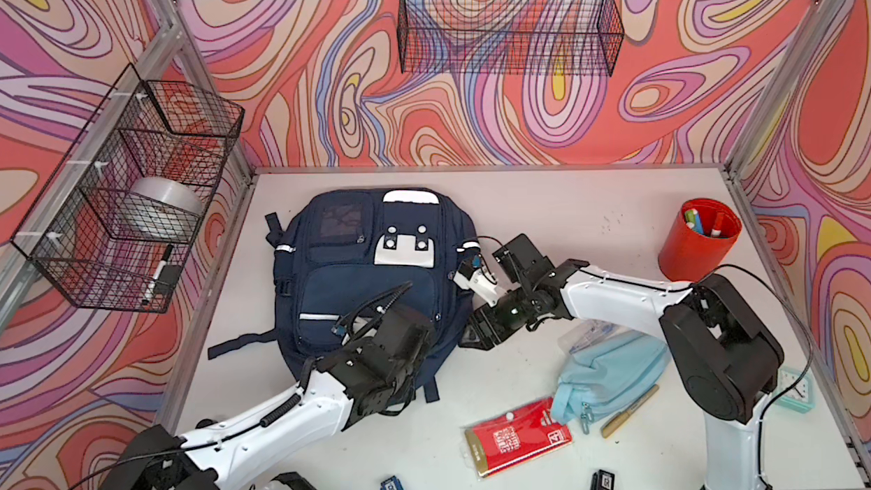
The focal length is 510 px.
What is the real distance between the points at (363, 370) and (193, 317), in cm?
57.2
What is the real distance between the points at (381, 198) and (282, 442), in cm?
61.0
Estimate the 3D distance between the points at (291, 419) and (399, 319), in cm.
18.1
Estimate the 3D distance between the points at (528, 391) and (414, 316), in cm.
31.8
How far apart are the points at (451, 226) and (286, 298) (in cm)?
34.3
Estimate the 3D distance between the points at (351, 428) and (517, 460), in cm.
33.0
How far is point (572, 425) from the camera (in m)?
0.850
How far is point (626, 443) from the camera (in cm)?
84.2
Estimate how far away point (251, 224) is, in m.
1.139
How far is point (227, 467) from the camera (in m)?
0.446
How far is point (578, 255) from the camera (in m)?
1.074
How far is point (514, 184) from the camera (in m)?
1.281
